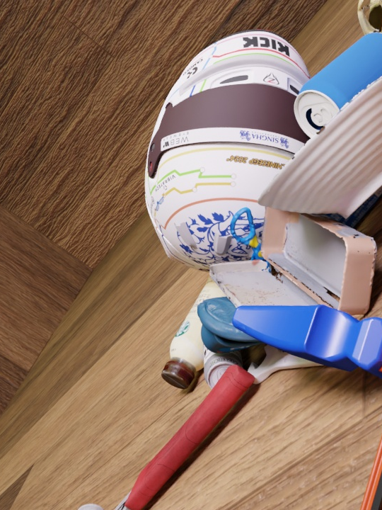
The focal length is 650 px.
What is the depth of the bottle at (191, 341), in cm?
86.9
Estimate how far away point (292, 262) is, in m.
0.60
